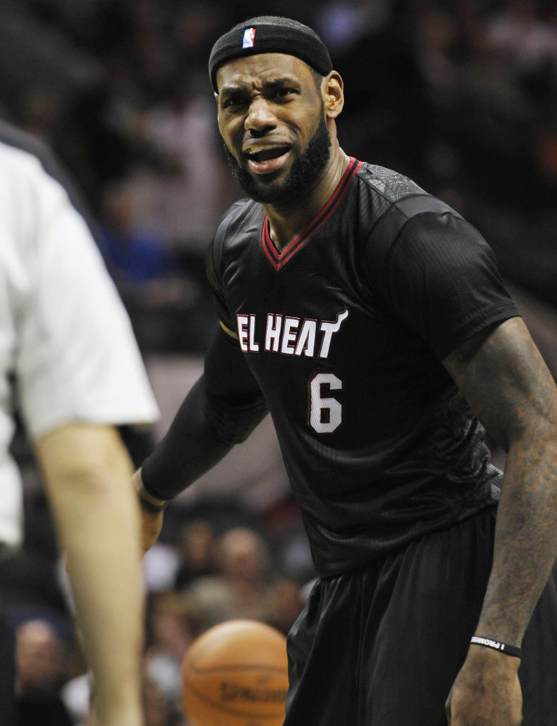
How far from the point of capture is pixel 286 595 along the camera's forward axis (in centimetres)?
1529

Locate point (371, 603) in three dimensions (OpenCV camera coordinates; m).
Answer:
(0.22, 0.56, 5.93)

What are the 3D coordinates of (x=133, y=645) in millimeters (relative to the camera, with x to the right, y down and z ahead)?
(-193, 376, 3382)

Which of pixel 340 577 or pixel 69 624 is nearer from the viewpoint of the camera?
pixel 340 577

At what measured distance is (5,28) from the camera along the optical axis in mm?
22392

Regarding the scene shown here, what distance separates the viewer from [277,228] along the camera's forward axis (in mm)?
6389

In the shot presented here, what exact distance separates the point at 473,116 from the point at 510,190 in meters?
0.71

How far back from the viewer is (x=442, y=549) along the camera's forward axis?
5.79m

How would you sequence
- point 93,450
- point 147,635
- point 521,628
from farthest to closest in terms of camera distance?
point 147,635 > point 521,628 > point 93,450

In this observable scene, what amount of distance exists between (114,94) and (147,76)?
63 cm

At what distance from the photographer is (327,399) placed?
599 centimetres

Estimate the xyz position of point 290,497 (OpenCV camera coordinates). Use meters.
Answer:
(0.09, 1.02, 19.13)

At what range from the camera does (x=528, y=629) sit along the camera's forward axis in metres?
5.76

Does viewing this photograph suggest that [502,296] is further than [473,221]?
No

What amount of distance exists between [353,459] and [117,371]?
97.5 inches

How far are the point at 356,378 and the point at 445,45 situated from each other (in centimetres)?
1774

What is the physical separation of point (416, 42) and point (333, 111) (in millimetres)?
16834

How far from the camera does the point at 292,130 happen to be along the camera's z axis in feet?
20.3

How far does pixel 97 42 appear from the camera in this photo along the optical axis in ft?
76.6

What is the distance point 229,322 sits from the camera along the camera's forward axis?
697 cm

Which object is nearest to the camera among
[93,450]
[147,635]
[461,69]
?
[93,450]

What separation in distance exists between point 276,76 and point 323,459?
0.95m

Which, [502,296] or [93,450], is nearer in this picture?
[93,450]
